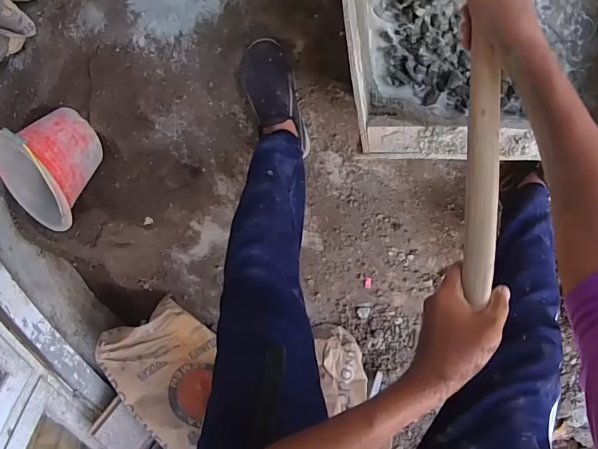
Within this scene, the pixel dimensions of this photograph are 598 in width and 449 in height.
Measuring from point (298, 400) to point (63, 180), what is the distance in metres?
0.731

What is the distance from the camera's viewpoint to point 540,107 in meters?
0.334

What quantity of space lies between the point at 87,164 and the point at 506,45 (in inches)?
36.78

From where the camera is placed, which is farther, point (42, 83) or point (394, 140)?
point (42, 83)

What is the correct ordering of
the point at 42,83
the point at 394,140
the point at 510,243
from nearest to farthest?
the point at 394,140 → the point at 510,243 → the point at 42,83

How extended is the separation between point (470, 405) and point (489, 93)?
0.400m

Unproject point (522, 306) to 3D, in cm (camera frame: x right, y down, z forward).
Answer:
(35.2, 12.9, 62.4)

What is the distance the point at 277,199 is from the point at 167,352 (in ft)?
2.675

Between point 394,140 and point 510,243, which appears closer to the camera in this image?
point 394,140

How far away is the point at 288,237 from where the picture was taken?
2.341 feet

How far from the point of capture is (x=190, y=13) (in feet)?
2.714

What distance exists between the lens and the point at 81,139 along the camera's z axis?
948 mm

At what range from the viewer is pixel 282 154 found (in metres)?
0.814

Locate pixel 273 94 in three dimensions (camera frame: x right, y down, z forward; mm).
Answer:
(-54, -249, 823)

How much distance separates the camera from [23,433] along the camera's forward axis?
3.279 ft

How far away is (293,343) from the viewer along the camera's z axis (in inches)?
21.84

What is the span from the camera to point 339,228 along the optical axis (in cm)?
107.7

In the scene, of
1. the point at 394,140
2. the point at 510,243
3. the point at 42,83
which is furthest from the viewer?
the point at 42,83

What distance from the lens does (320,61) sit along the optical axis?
0.829m

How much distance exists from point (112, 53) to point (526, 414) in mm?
1076

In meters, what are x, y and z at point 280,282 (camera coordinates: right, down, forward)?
(-0.027, 0.083, 0.630)

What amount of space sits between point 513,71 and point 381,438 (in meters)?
0.364
